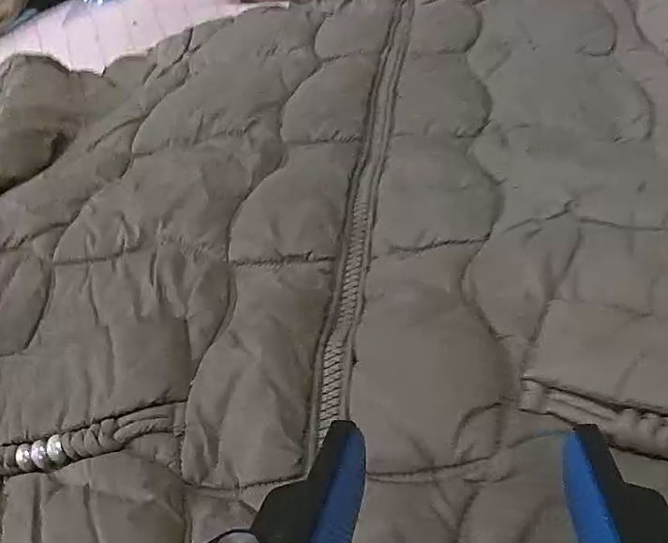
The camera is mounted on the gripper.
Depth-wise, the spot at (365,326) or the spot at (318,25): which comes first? The spot at (365,326).
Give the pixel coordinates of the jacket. (472,250)
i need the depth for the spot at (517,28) 14.5 in.
